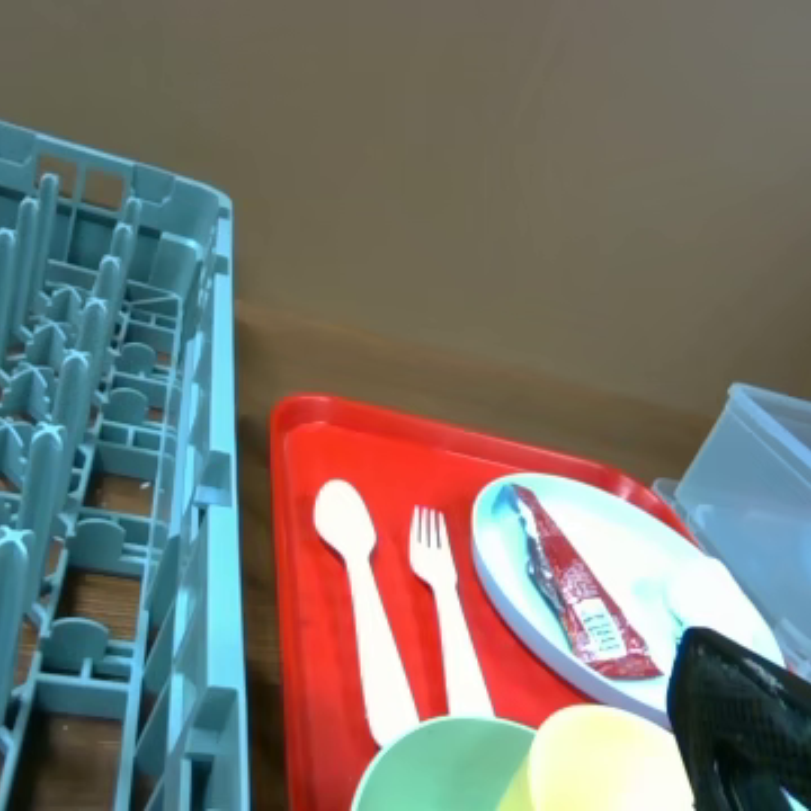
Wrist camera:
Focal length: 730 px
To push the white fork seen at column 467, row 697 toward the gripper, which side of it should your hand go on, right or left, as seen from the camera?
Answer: Right
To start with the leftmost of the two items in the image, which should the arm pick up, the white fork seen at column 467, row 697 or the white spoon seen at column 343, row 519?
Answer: The white spoon
